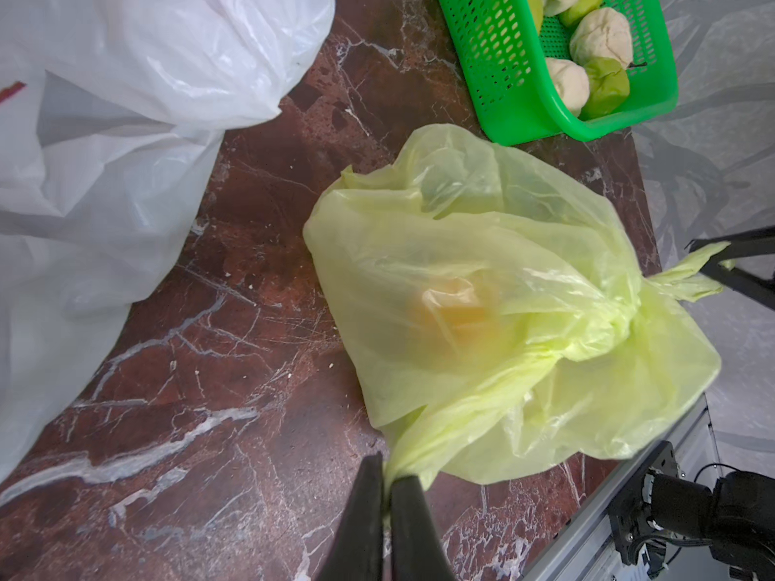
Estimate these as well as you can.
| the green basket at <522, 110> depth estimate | 31.1 cm |
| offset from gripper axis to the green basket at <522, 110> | right: 12.8 cm; up: 8.6 cm |
